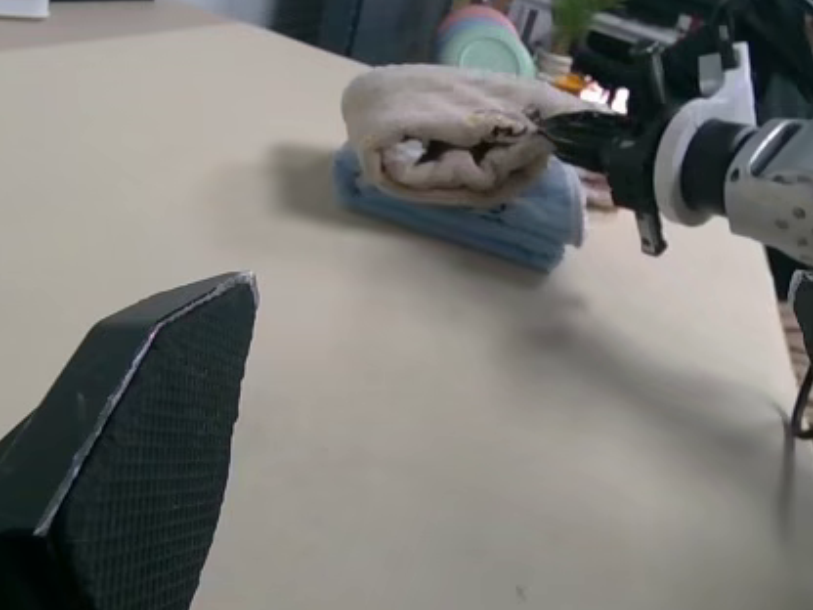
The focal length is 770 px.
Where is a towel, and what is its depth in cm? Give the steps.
Pixel: (442, 135)
Edges: (347, 123), (553, 149)
Size in pixels = √((553 − 347)² + (149 − 123)²) = 208 px
Physical size ≈ 12.1 cm
Distance = focal length × physical size ÷ size in pixels = 770 × 12.1 ÷ 208 = 44.8 cm
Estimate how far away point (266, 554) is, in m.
0.220
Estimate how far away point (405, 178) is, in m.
0.439
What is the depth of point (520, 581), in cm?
24.2
